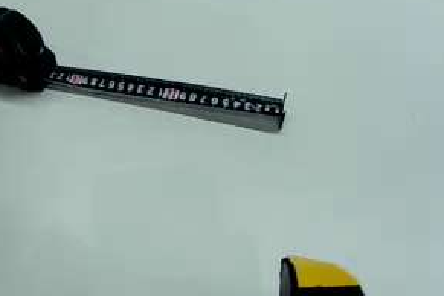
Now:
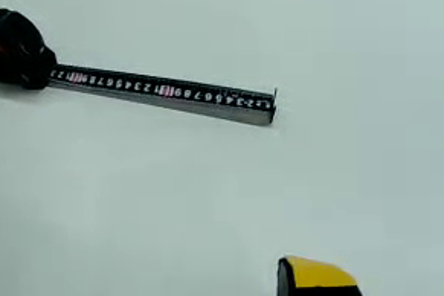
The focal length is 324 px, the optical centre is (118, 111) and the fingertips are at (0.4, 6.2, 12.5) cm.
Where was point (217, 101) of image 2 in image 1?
[224, 105]
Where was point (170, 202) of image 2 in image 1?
[172, 209]
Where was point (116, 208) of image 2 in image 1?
[116, 215]
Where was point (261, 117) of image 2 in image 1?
[270, 123]
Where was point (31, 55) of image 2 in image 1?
[28, 56]
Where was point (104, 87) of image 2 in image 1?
[105, 90]
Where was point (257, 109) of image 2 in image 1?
[265, 114]
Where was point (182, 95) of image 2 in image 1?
[187, 98]
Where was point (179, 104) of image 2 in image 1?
[183, 108]
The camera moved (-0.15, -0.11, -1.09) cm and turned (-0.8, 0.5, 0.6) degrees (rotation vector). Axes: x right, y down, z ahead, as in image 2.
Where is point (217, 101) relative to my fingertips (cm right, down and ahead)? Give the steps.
Same point in image 1: (224, 105)
Lens distortion: small
With the camera's turn undone = (224, 105) rotated by (0.8, -0.5, -0.6) degrees = (221, 99)
Disparity in x = 221 − 217 = 4 px, too small to triangulate
Estimated depth ≈ 28.8 cm
Right of the camera ≈ 9.1 cm
Down from the camera ≈ -0.9 cm
Offset = (right, down, depth) − fingertips = (9.1, -0.9, 28.8) − (0.4, 6.2, 12.5) = (8.7, -7.1, 16.3) cm
Is that point where the fingertips would close? no
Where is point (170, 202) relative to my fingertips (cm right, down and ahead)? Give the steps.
Same point in image 1: (172, 209)
Lens distortion: small
With the camera's turn undone = (172, 209) rotated by (0.8, -0.5, -0.6) degrees = (170, 203)
Disparity in y = 203 − 202 = 1 px, too small to triangulate
Estimated depth ≈ 24.6 cm
Right of the camera ≈ 4.1 cm
Down from the camera ≈ 7.2 cm
Offset = (right, down, depth) − fingertips = (4.1, 7.2, 24.6) − (0.4, 6.2, 12.5) = (3.7, 1.0, 12.1) cm
Is that point where the fingertips would close? no
